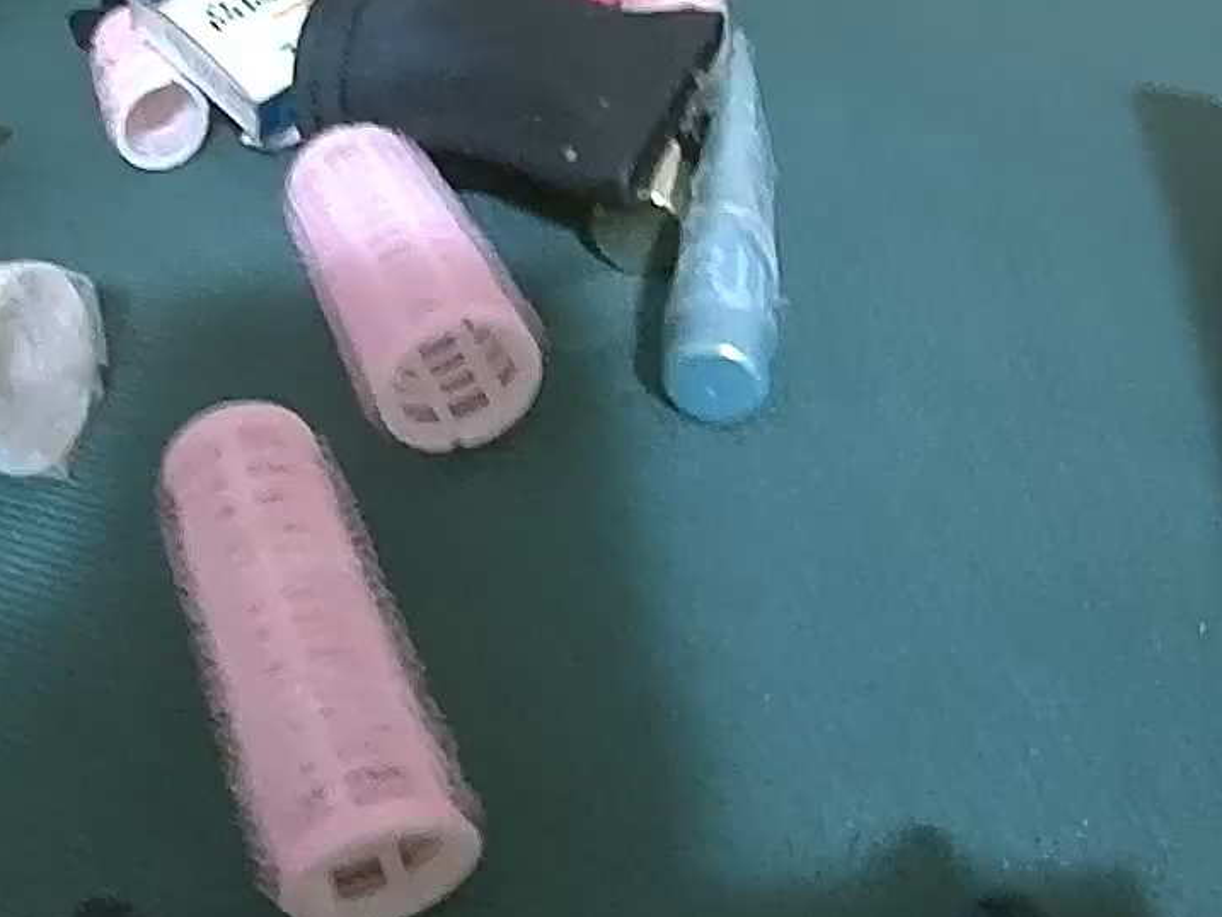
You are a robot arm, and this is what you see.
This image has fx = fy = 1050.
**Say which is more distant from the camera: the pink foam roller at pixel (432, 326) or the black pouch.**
the black pouch

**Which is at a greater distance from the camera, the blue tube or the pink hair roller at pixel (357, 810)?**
the blue tube

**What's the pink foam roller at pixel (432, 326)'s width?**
roughly 29 millimetres

